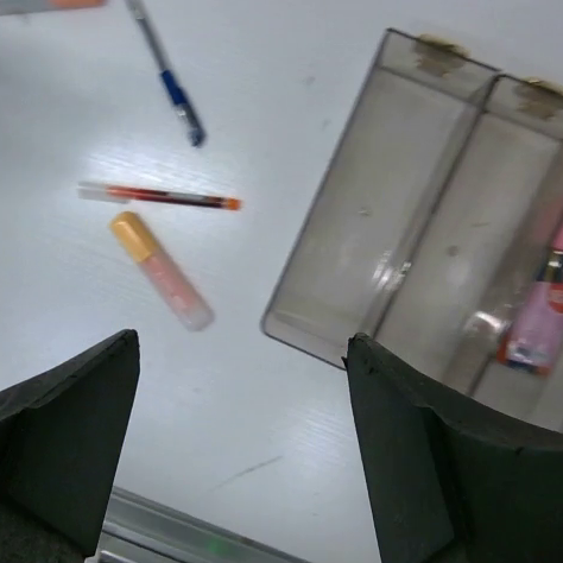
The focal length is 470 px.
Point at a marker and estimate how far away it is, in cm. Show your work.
Pixel: (95, 190)
Endpoints: (78, 189), (240, 207)
Apparent span = √((240 - 78)² + (207 - 189)²) = 163 px
True span ≈ 14.6 cm
Depth = focal length · true span / apparent span = 470 · 14.6 / 163 = 42.1 cm
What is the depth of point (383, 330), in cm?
39.0
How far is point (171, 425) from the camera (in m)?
0.424
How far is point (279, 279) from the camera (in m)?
0.397
